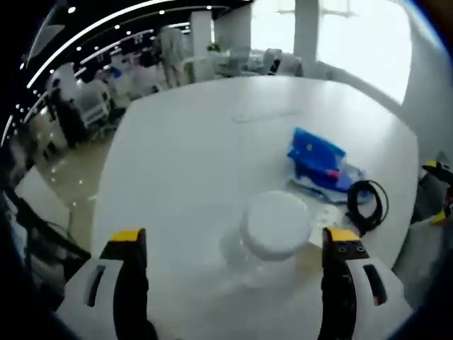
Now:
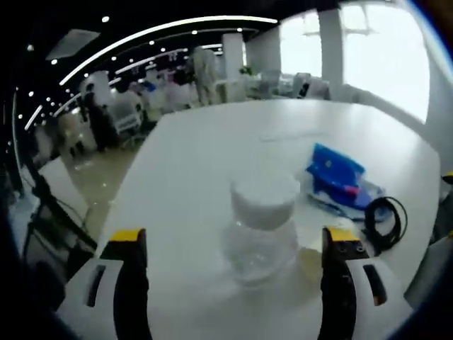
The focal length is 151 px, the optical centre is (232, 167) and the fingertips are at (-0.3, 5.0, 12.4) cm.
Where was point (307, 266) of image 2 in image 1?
[299, 254]
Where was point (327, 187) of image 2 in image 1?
[308, 171]
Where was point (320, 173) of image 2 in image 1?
[302, 158]
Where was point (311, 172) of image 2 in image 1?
[292, 157]
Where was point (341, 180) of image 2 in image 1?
[322, 163]
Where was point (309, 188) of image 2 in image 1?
[291, 173]
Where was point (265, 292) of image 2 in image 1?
[262, 285]
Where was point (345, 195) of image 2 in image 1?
[327, 178]
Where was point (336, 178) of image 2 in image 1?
[317, 161]
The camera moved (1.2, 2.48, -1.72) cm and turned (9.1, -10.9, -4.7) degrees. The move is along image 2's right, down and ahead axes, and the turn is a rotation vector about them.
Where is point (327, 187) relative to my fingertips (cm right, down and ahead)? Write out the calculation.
Match in image 1: (308, 171)
Lens distortion: too large to triangulate
Depth ≈ 25.4 cm
Right of the camera ≈ 18.8 cm
Down from the camera ≈ 4.0 cm
From the fingertips = (right, down, depth) − fingertips = (18.8, 4.0, 25.4) − (-0.3, 5.0, 12.4) = (19.1, -1.0, 13.0) cm
If I closed now, would that point be between the fingertips? no
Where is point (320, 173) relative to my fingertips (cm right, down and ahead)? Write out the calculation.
Match in image 1: (302, 158)
Lens distortion: too large to triangulate
Depth ≈ 26.0 cm
Right of the camera ≈ 17.5 cm
Down from the camera ≈ 1.3 cm
From the fingertips = (right, down, depth) − fingertips = (17.5, 1.3, 26.0) − (-0.3, 5.0, 12.4) = (17.8, -3.7, 13.6) cm
If I closed now, would that point be between the fingertips? no
